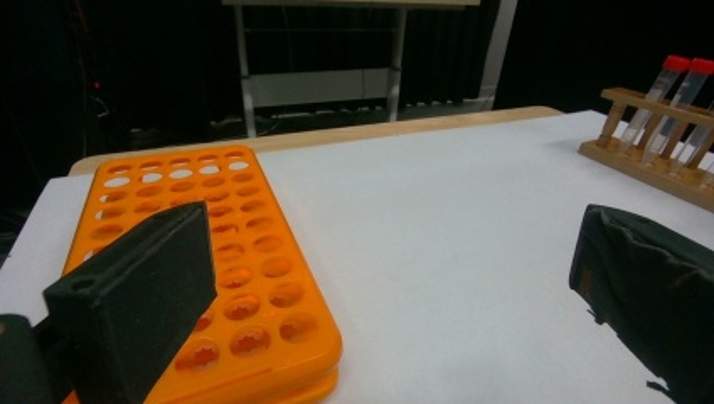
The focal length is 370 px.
What depth does the camera see point column 586, row 91 at? Round it.
Answer:
In camera coordinates, point column 586, row 91 has a depth of 1.22 m.
Report the depth value at point column 277, row 374. Round it.
Answer:
Point column 277, row 374 lies at roughly 0.16 m from the camera.
How far does point column 369, row 51 lie from the point of view of this shot? Round it.
Answer:
Judging by eye, point column 369, row 51 is 2.05 m from the camera.
Need depth of point column 564, row 249 from the camera. Round it.
Answer:
From where the picture was taken, point column 564, row 249 is about 0.31 m away.
I'd like to know which is nearer the camera: point column 423, row 356 or point column 303, row 381.
Answer:
Between point column 423, row 356 and point column 303, row 381, the one closer to the camera is point column 303, row 381.
From this vantage point, how far off is point column 521, row 184? Round it.
Answer:
Point column 521, row 184 lies at roughly 0.41 m from the camera.
